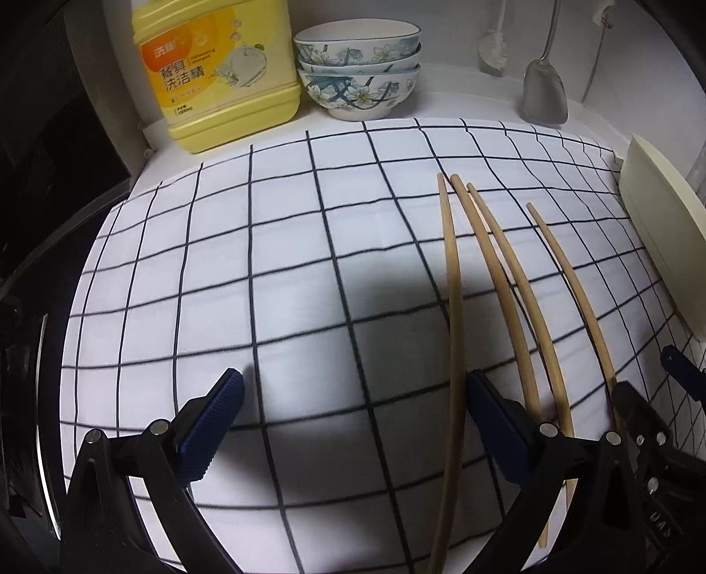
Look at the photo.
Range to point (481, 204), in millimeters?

162 millimeters.

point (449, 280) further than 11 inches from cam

No.

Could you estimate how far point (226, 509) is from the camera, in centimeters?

8.3 centimeters.

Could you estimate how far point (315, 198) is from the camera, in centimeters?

16.6 centimeters.

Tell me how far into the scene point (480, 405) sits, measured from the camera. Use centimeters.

9.0 centimeters.

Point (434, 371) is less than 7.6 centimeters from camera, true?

No.

